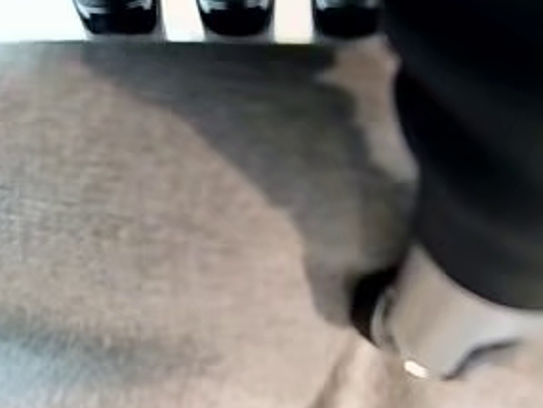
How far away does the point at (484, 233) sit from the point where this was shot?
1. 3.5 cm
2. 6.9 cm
2. 6.9 cm
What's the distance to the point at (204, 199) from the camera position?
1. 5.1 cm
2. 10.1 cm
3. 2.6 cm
2. 10.1 cm
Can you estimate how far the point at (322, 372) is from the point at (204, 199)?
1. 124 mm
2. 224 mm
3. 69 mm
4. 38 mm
4. 38 mm
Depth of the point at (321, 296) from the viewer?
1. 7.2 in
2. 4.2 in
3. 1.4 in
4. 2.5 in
2. 4.2 in
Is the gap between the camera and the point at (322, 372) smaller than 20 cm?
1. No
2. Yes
2. Yes
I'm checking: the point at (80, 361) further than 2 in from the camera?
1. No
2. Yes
2. Yes
